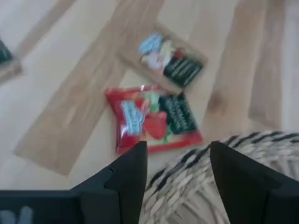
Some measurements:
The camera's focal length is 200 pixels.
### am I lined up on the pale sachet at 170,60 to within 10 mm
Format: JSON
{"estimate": false}

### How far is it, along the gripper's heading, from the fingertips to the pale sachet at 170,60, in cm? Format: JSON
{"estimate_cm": 12.7}

